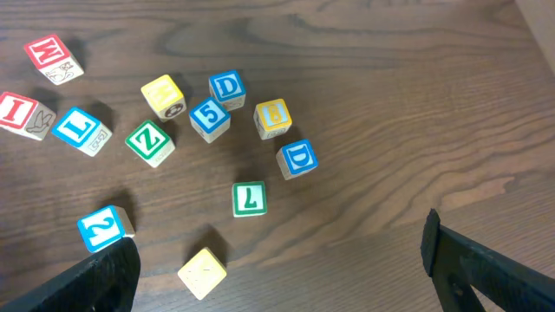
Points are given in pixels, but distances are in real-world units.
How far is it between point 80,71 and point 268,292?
0.969ft

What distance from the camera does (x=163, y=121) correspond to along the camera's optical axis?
29.8 centimetres

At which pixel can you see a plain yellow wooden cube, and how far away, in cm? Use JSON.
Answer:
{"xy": [201, 270], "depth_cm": 24.0}

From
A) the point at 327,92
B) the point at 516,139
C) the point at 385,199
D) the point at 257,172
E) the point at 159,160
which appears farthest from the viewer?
the point at 516,139

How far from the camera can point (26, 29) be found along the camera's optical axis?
29.6cm

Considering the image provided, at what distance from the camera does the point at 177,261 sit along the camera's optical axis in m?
0.27

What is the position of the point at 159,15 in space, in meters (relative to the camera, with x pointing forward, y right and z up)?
(0.330, -0.137, 0.165)

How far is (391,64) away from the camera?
1.246 ft

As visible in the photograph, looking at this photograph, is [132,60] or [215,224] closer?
[215,224]

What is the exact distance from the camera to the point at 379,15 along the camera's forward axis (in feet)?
1.31

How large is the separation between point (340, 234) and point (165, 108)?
0.730 feet

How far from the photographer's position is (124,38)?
0.31 m

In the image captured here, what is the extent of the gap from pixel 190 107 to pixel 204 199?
0.10 metres

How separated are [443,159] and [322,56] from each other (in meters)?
0.20

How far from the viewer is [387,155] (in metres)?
0.34

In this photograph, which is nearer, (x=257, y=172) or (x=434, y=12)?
(x=257, y=172)

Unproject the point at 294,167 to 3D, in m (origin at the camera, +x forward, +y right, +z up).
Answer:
(0.280, 0.019, -0.013)

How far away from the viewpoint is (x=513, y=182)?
1.203 ft
